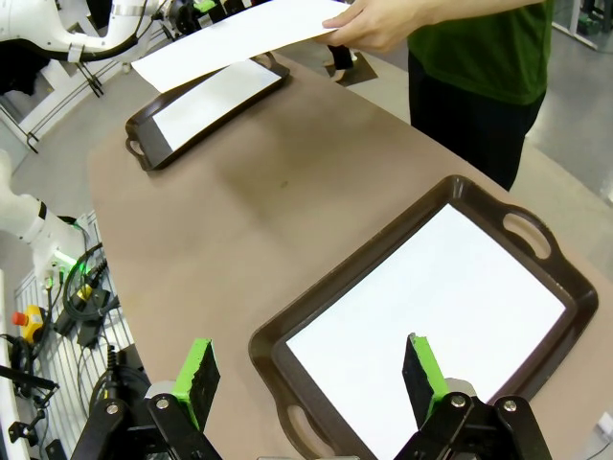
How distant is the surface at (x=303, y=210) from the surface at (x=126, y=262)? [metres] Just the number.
0.349
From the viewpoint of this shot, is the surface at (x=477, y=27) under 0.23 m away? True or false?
False.
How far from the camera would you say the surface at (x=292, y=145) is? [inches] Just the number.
24.5
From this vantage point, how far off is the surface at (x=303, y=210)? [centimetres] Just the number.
53.9
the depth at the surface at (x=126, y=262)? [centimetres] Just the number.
59.1
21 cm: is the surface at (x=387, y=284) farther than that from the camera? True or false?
True.
